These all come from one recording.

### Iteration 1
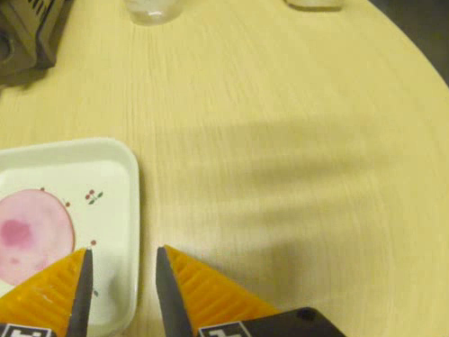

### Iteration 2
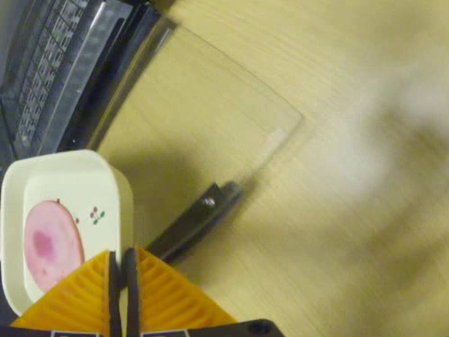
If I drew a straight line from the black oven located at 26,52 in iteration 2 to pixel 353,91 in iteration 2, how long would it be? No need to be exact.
40cm

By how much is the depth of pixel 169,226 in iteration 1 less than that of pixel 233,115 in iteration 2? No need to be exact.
4cm

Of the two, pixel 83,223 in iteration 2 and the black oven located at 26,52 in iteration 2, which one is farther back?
The black oven located at 26,52 in iteration 2

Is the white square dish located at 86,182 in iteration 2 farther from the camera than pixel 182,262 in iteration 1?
Yep

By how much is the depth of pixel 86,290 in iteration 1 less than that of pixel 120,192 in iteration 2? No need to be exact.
4cm

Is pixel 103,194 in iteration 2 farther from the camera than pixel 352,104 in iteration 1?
Nope

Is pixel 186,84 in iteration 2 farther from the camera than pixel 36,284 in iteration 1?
Yep

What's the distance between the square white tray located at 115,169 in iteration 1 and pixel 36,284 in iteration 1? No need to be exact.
11cm

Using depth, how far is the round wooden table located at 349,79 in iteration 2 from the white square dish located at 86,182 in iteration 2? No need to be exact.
18cm

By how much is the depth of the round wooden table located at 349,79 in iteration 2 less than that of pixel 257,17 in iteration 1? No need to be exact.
10cm

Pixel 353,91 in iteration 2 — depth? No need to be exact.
16cm

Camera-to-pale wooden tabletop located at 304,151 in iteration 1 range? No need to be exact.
20cm

